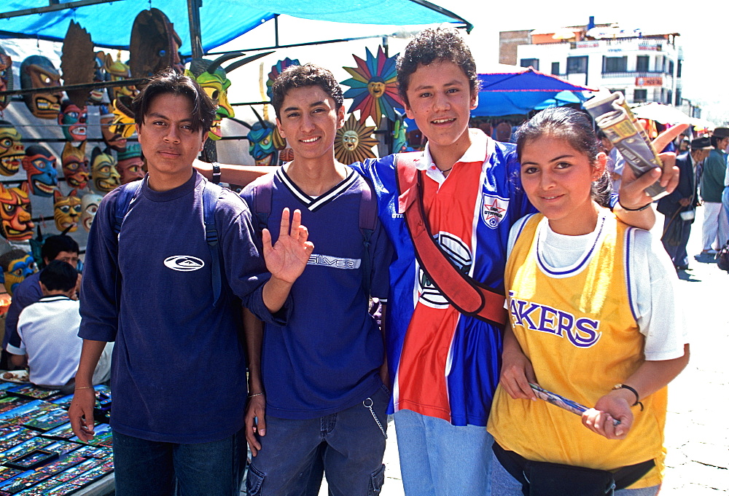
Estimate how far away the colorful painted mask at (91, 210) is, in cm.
489.1
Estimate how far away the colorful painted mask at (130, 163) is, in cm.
504.7
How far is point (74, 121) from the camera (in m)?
4.73
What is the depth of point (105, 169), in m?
4.94
